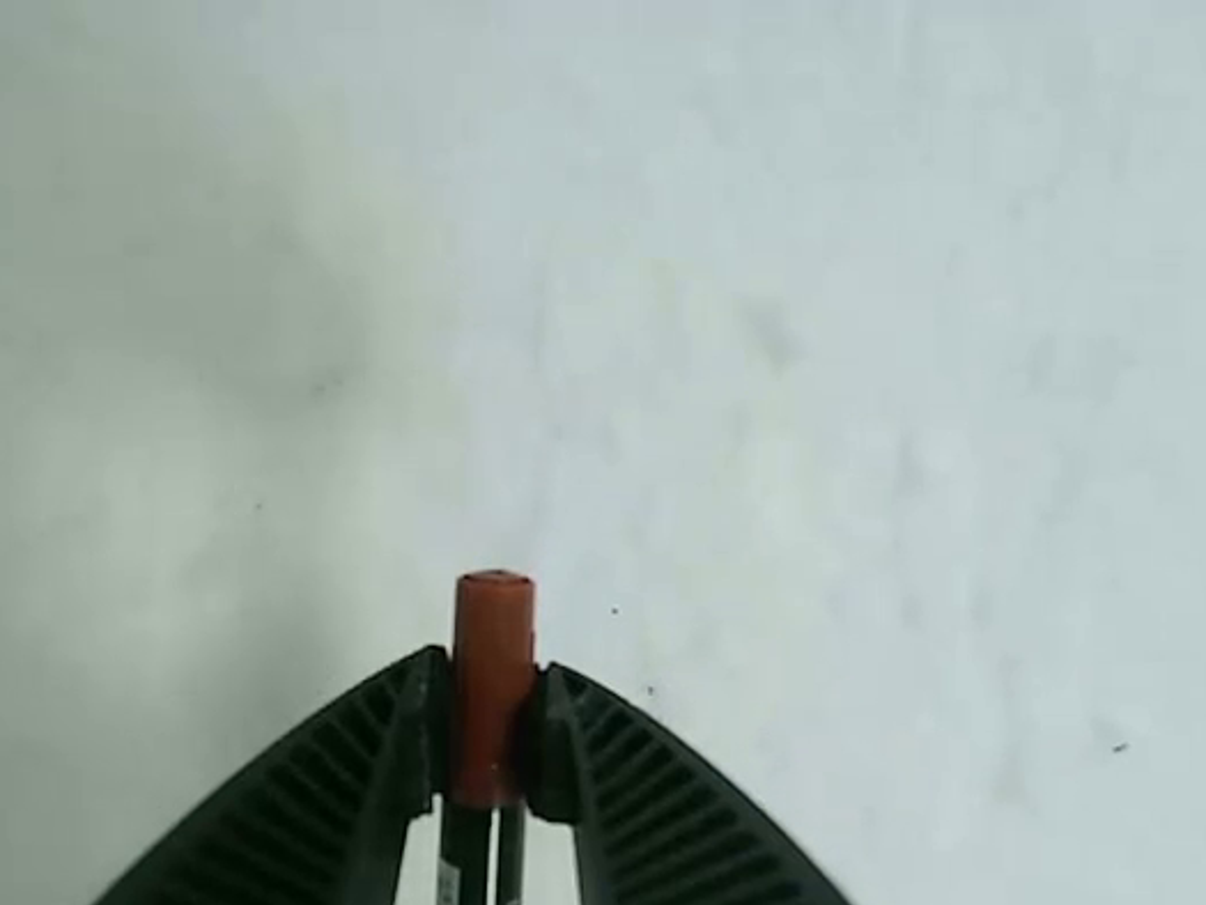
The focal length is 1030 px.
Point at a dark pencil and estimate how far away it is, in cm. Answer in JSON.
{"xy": [492, 655], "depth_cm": 13.2}
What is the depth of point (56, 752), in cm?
19.7
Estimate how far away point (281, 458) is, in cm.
17.5
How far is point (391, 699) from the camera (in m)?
0.126
